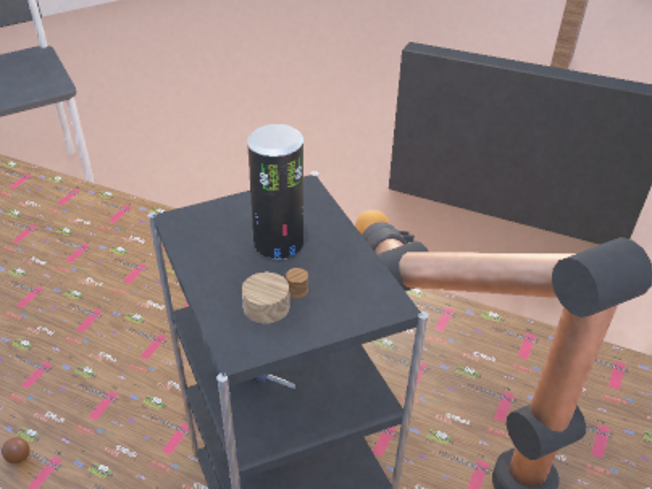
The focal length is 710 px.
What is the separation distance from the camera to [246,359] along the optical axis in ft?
2.105

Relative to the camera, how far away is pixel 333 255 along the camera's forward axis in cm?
75.5

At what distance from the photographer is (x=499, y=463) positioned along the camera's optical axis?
1083 mm

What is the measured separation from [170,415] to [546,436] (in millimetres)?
593

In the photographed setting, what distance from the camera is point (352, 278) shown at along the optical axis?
0.728 m

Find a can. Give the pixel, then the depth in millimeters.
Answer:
[276, 189], 686 millimeters

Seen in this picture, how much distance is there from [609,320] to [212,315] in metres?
0.457

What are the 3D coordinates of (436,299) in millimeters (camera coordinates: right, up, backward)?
(211, -108, -1405)

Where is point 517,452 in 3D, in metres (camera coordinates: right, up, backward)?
(0.273, -0.300, -1.037)

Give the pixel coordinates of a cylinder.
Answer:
[265,297]

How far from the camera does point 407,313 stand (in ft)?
2.267

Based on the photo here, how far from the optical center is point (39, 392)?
1.200 metres

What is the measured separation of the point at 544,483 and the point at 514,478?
44mm

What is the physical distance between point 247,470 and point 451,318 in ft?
2.344

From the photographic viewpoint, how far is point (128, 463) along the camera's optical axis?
3.597 feet

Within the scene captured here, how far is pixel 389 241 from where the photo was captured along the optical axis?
1.160 m
